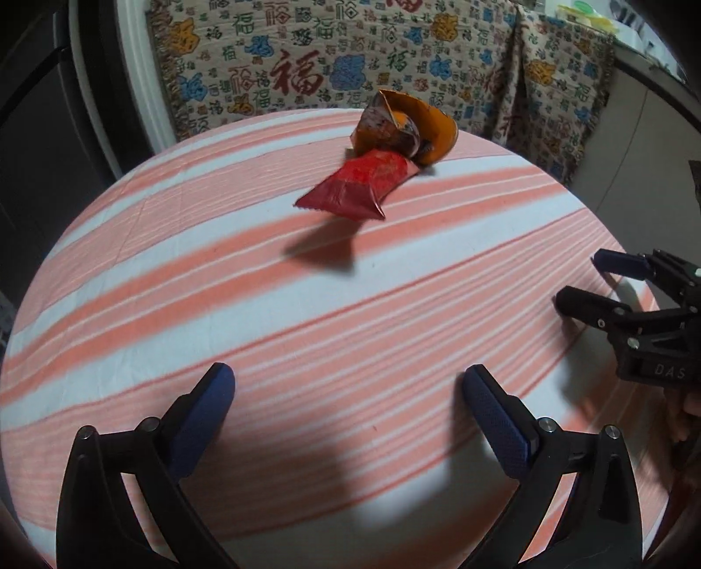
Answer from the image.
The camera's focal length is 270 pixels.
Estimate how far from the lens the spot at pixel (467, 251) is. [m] roughly 0.158m
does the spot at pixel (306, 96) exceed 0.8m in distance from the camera no
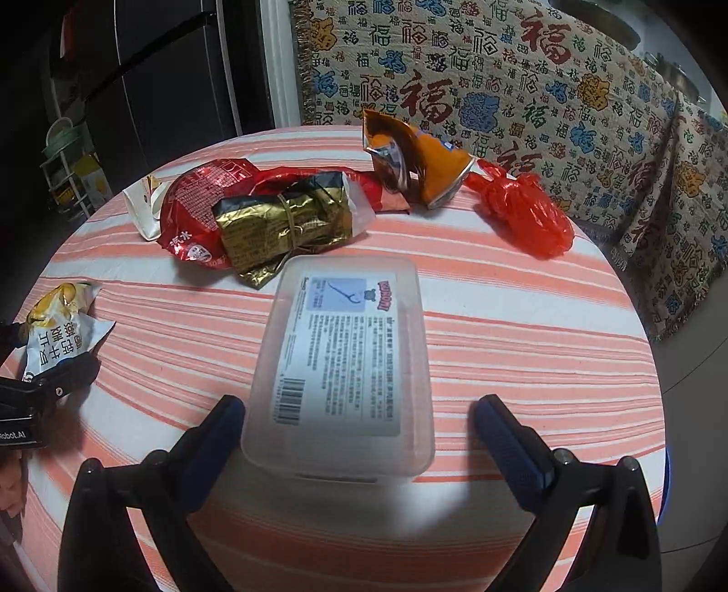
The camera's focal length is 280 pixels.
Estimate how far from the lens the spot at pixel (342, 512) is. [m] roughly 0.085m
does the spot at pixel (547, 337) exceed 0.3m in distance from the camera no
